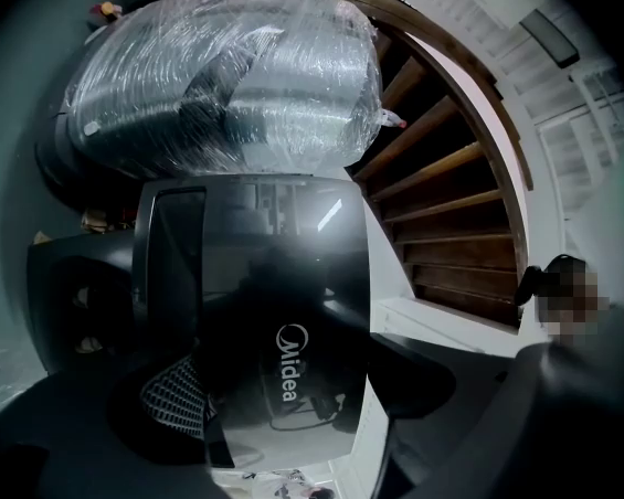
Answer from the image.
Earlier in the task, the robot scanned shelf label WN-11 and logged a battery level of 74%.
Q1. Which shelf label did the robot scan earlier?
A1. The robot scanned shelf label WN-11.

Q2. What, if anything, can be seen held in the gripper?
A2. Nothing can be seen held in the gripper.

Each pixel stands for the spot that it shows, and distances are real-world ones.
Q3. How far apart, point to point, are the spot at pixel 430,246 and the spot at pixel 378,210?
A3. Around 632 millimeters

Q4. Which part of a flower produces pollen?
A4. The anther, which is part of the stamen, produces pollen.

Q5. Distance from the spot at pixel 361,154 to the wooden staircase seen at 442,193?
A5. Around 897 millimeters

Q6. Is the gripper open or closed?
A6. It looks open.

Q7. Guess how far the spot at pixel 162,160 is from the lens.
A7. Around 337 millimeters

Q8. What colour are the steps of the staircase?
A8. The steps are brown.

